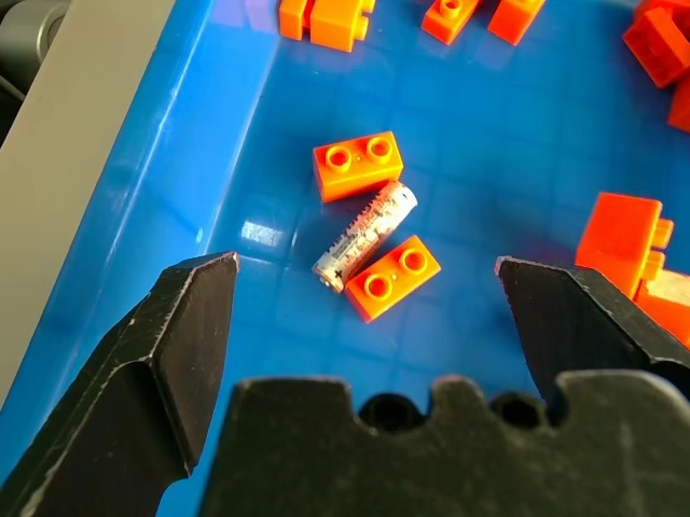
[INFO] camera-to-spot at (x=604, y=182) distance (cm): 17.4
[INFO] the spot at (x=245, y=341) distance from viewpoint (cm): 14.8
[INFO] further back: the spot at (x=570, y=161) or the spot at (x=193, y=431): spot at (x=570, y=161)
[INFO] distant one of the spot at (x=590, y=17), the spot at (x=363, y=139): spot at (x=590, y=17)
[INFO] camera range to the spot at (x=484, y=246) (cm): 16.3
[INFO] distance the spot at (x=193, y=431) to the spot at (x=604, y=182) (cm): 18.0
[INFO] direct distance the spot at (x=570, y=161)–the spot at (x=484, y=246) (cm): 5.6
